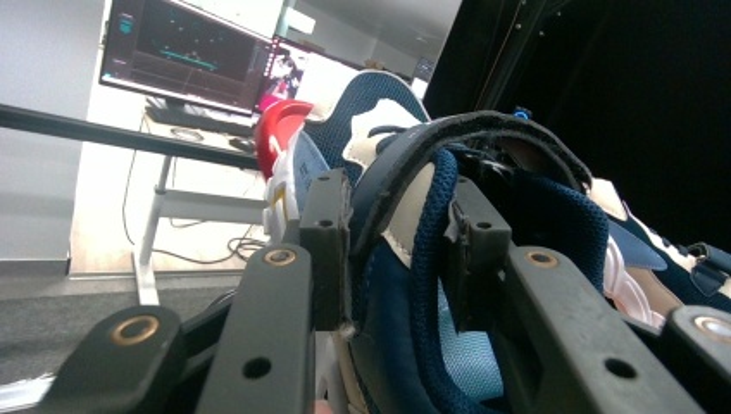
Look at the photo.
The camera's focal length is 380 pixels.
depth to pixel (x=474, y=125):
4 in
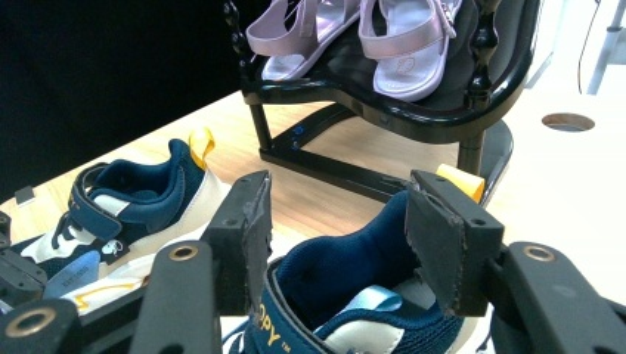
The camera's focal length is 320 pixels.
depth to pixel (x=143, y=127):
46 in
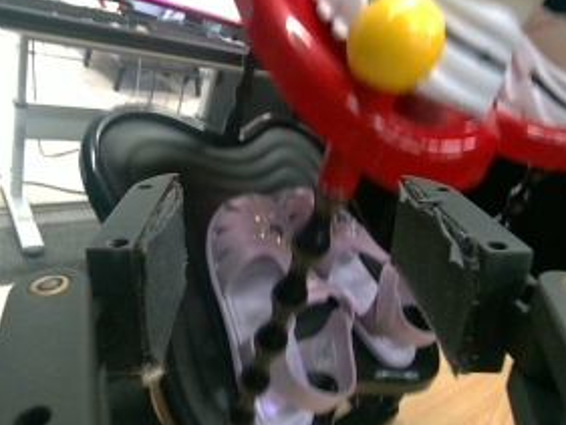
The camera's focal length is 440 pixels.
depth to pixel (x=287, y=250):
12 in
